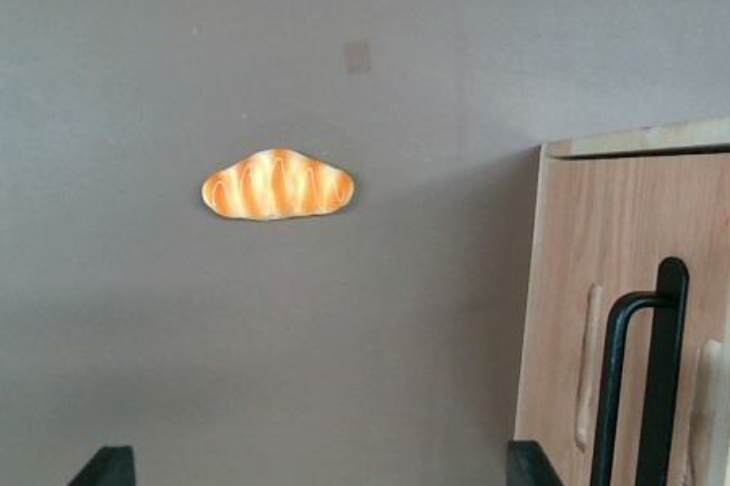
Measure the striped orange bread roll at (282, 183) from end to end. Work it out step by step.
True size ≈ 13.3 cm
Opposite edges: (202, 193), (349, 175)
Apparent size = √((349 − 202)² + (193 − 175)²) = 148 px
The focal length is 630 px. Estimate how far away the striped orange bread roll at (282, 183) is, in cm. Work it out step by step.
Distance = focal length × true size ÷ apparent size = 630 × 13.3 ÷ 148 = 56.6 cm
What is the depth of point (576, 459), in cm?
46.8
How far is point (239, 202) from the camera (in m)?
0.563
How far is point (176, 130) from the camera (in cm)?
58.9
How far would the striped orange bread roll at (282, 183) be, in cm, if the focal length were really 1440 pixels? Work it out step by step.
Distance = focal length × true size ÷ apparent size = 1440 × 13.3 ÷ 148 = 129.4 cm
